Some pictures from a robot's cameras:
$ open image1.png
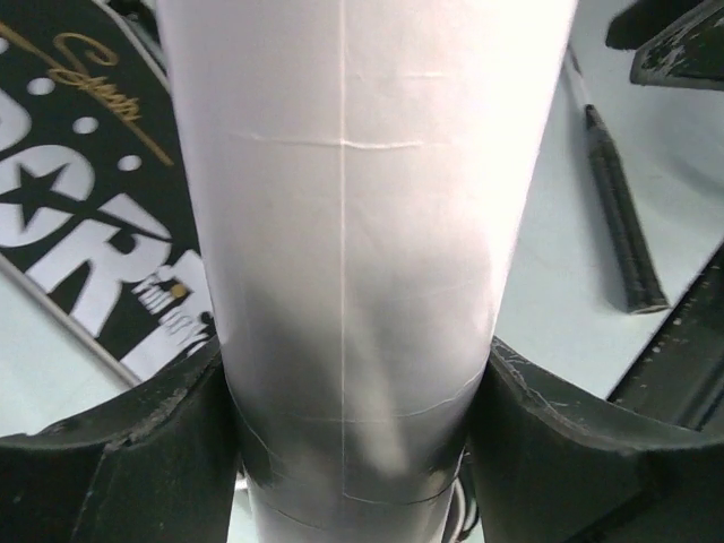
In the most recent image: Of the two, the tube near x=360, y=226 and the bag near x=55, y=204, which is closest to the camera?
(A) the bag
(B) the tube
(B)
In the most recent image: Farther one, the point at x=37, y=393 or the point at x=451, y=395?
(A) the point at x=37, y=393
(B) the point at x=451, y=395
(A)
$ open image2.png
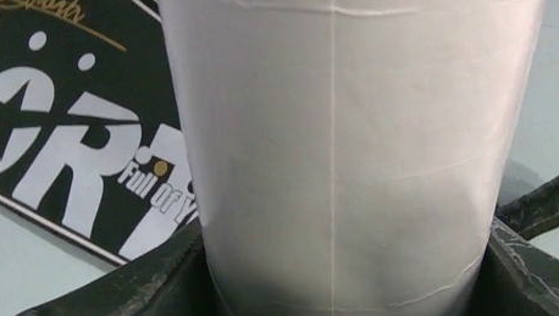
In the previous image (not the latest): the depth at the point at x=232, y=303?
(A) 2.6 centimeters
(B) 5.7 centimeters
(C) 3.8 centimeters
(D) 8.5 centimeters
(D)
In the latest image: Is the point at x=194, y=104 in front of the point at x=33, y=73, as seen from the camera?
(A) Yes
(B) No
(A)
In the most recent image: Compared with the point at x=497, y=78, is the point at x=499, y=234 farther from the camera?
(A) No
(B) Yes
(B)
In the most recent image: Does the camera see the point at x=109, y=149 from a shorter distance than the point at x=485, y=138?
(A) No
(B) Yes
(A)
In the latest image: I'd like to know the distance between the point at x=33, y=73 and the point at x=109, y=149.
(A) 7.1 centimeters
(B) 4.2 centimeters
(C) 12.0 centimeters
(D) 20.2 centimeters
(C)
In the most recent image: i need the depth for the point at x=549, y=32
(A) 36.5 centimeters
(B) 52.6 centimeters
(A)
